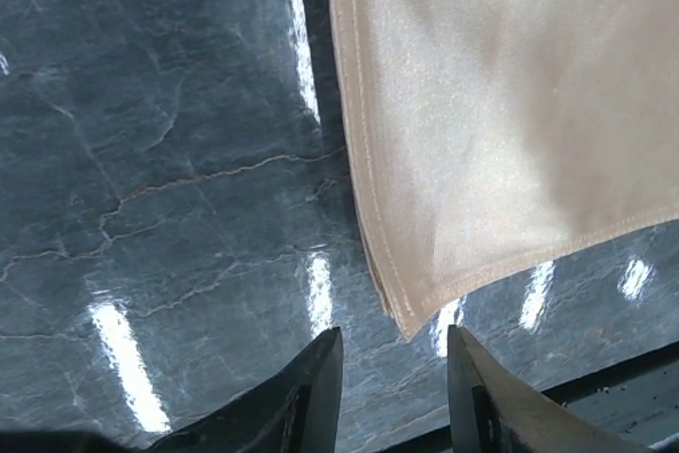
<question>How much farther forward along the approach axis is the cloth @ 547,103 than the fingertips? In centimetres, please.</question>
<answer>6.4</answer>
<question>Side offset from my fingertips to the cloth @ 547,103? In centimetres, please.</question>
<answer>4.8 right</answer>
